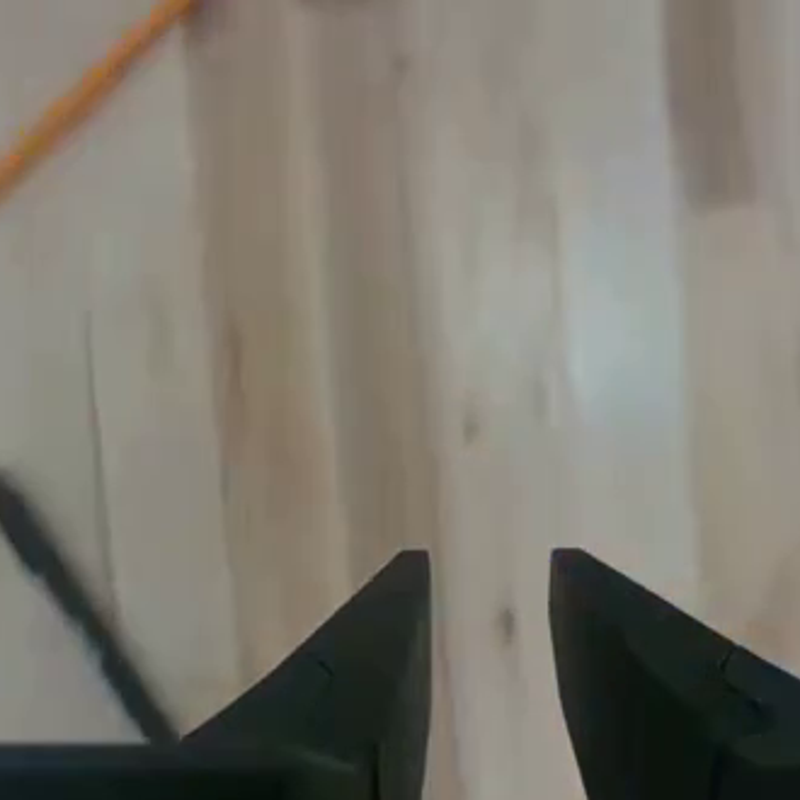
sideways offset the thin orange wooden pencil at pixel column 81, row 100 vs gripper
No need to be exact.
13 cm to the left, approximately.
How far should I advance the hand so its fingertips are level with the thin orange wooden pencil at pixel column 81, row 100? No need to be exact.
21 cm or so.
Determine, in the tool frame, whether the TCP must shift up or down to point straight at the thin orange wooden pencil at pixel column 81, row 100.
You'd move up.
